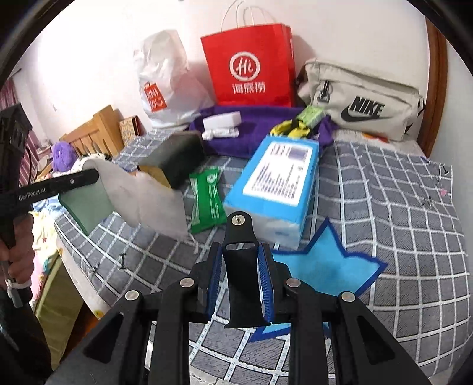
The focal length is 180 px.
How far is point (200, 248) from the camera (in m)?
0.229
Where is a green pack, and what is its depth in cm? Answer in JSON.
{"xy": [207, 210], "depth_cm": 26.6}
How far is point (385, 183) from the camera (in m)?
0.248
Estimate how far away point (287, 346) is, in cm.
13.0
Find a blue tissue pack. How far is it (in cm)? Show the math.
Location: (273, 189)
Opposite edges: (238, 178), (310, 196)
Size in the image = sqrt((310 - 238)^2 + (196 - 178)^2) = 74 px
Physical size: about 8.9 cm
Distance from the camera = focal length * physical size / size in the image = 180 * 8.9 / 74 = 21.6 cm
